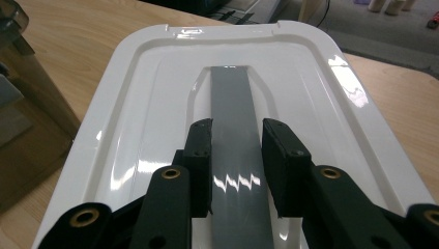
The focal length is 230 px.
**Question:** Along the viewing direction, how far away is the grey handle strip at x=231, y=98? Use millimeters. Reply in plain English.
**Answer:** Close to 156 mm.

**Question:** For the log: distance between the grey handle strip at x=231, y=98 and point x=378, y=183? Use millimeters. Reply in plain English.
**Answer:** approx 97 mm

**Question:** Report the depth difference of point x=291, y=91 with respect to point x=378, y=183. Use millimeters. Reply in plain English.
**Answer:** 61 mm behind.

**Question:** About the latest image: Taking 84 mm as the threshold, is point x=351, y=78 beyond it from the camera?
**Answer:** Yes.

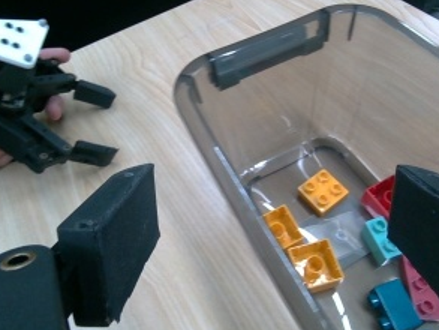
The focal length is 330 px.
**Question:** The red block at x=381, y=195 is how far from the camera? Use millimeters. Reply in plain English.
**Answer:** 262 mm.

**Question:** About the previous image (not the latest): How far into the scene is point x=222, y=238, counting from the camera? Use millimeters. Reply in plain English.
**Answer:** Around 85 mm.

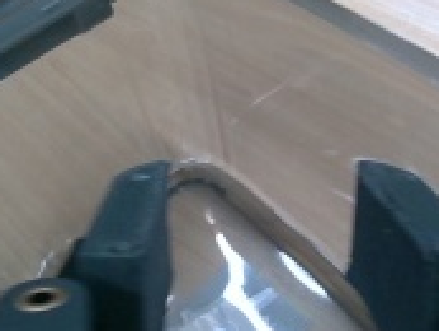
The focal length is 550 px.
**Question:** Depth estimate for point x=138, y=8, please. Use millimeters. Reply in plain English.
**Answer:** Around 247 mm.

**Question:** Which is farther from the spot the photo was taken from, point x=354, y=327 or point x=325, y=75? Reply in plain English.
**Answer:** Looks like point x=354, y=327.

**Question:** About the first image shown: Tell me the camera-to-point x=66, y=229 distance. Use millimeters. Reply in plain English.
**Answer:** Depth: 52 mm.

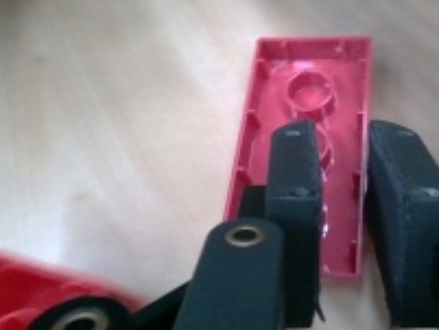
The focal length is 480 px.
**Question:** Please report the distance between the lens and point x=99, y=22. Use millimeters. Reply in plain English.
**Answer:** About 174 mm from the camera.

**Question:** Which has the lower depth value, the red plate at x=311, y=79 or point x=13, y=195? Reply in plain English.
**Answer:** The red plate at x=311, y=79 is closer to the camera.

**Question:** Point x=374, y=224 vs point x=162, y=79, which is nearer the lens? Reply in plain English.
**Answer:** Point x=374, y=224 is closer to the camera.

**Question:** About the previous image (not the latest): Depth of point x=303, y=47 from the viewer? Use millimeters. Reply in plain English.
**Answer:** I'd say 200 mm.

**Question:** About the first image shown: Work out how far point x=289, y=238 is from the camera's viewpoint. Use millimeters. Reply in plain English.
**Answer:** I'd say 99 mm.

